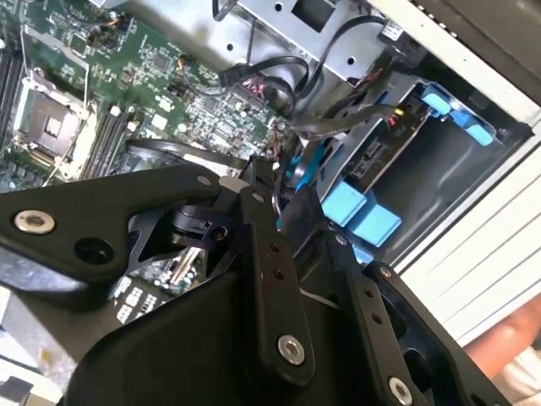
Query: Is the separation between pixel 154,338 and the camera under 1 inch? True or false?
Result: False
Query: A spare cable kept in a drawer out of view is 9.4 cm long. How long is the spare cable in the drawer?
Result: The spare cable is 9.4 cm long.
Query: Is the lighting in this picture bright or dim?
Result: Fairly bright
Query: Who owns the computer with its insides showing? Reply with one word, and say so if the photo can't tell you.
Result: Unknown
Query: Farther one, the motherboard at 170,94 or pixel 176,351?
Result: The motherboard at 170,94
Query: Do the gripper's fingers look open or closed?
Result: Mostly closed
